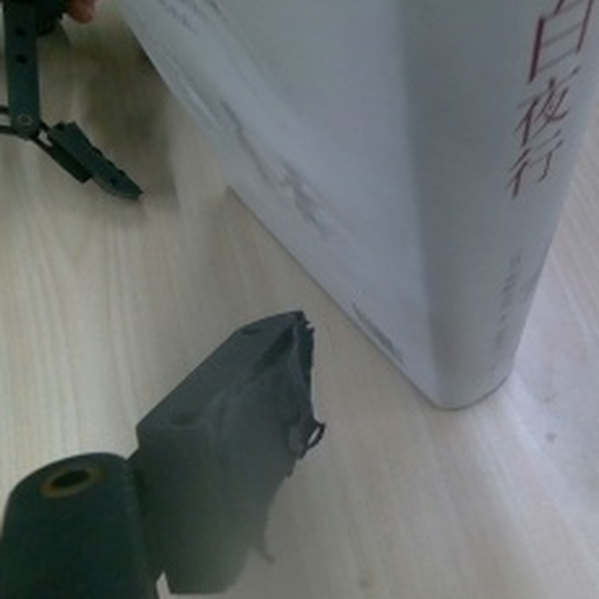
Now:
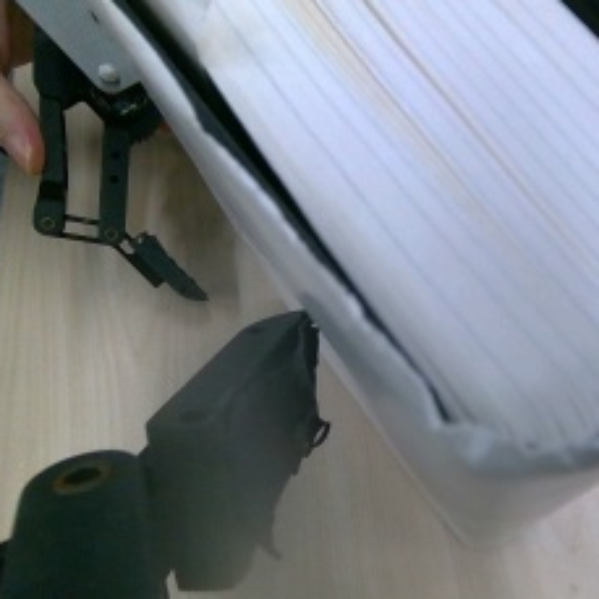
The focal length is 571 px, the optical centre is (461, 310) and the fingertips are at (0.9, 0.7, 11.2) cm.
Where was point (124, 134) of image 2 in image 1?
[29, 10]
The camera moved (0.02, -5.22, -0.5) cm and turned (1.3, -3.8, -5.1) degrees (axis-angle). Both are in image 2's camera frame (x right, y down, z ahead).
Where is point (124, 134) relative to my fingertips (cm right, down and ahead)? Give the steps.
Match in image 1: (29, 10)
Lens distortion: small
Corrected for the turn = (29, 10) rotated by (-1.3, 3.8, 5.1) degrees = (116, 6)
Disparity in y = 6 - 134 = -128 px
Pixels from centre = 6 - 310 = -304 px
Depth = (focal length * move down - pixels from centre * move ahead) / disparity = (571 * (-5.22) - (-304) * (-0.5)) / (-128) = (-2980.62 - 152) / (-128) = -3132.62 / (-128) = 24.5 cm
Right of the camera = (x - centre x) * depth / focal length = (124 - 461) * 24.5 / 571 = -14.5 cm
Down from the camera = (y - centre y) * depth / focal length = (134 - 310) * 24.5 / 571 = -7.6 cm
Offset = (right, down, depth) - fingertips = (-14.5, -7.6, 24.5) - (0.9, 0.7, 11.2) = (-15.4, -8.3, 13.3) cm
If I closed now, would that point be between the fingertips? no
